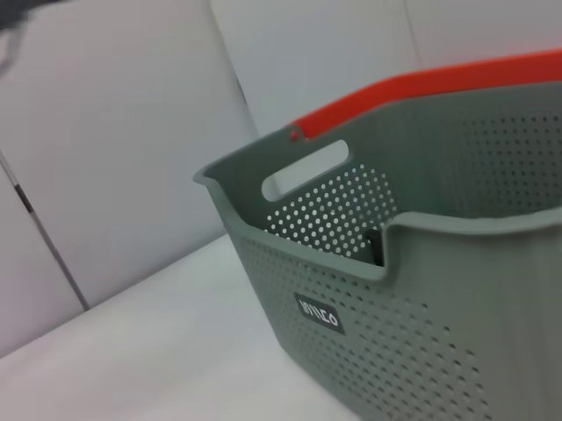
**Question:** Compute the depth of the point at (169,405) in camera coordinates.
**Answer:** 51.7 centimeters

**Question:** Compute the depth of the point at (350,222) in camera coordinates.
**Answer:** 57.7 centimeters

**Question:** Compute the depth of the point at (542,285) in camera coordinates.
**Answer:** 20.5 centimeters

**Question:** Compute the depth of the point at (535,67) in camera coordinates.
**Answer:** 43.1 centimeters

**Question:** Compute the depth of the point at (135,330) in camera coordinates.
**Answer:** 69.5 centimeters

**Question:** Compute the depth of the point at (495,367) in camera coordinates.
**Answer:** 24.2 centimeters

